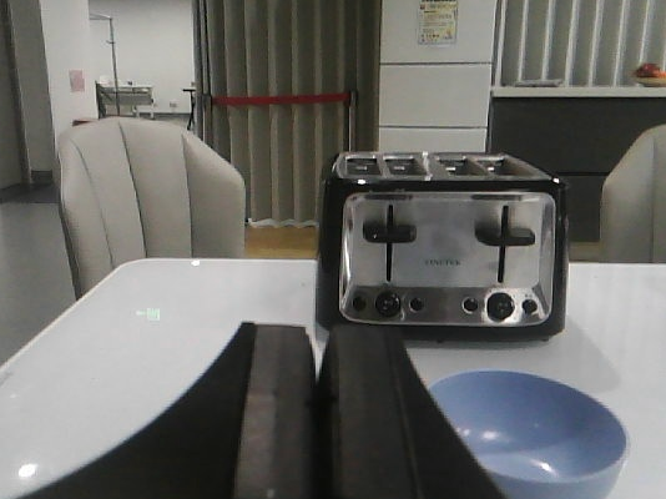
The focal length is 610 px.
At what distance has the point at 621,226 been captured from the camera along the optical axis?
161.6 cm

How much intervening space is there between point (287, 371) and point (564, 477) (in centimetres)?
39.6

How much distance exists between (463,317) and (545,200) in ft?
0.469

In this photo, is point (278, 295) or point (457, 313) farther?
point (278, 295)

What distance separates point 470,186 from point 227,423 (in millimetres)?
558

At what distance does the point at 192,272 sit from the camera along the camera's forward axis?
88.5 cm

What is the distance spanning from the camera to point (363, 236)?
2.056 feet

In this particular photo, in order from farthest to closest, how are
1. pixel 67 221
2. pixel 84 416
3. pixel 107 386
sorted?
pixel 67 221 → pixel 107 386 → pixel 84 416

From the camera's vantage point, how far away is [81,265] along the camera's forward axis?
4.482 feet

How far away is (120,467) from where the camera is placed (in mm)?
72

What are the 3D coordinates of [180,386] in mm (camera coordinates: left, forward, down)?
(141, 565, 125)

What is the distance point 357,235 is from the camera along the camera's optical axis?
2.068 feet

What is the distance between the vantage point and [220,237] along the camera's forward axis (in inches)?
63.69

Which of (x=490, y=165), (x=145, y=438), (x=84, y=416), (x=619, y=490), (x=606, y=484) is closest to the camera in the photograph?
(x=145, y=438)

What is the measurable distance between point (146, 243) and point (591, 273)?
1086 mm

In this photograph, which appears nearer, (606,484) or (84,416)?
(606,484)

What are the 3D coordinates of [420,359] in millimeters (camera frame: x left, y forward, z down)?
(-89, 624, 111)

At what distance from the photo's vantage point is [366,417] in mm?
88

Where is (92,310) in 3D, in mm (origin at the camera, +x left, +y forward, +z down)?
(293, 747, 74)

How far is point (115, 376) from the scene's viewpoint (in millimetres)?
583

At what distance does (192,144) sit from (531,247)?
1.196 m

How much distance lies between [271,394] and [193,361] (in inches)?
21.45
